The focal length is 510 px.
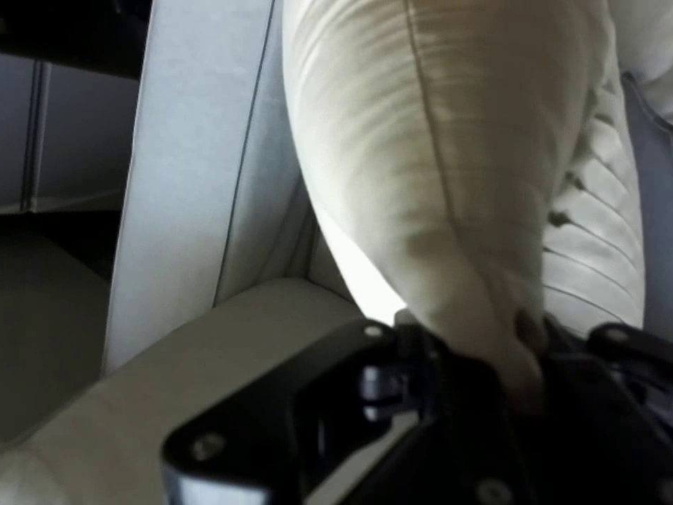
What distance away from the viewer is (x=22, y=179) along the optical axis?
1.136 meters

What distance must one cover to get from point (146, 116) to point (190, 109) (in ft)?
0.290

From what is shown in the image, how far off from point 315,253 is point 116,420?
30.6 cm

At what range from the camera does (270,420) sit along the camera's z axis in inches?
3.58

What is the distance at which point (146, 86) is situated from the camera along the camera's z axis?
673 millimetres

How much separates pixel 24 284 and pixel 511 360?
3.997ft

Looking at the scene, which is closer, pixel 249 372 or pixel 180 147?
pixel 249 372

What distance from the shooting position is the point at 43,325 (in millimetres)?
999

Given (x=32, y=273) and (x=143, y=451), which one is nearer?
(x=143, y=451)

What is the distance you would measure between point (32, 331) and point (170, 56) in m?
0.625

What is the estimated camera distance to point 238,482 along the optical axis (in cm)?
8.4

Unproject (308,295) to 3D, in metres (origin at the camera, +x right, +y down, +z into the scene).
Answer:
(-0.033, 0.051, 0.610)

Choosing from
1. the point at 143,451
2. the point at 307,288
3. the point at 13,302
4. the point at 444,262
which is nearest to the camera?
the point at 444,262

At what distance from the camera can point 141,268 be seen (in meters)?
0.708

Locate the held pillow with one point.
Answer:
(436, 141)

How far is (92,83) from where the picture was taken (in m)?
1.173

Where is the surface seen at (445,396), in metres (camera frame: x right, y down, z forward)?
(0.019, 0.025, 0.090)

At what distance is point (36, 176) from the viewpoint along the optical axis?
115.6 cm
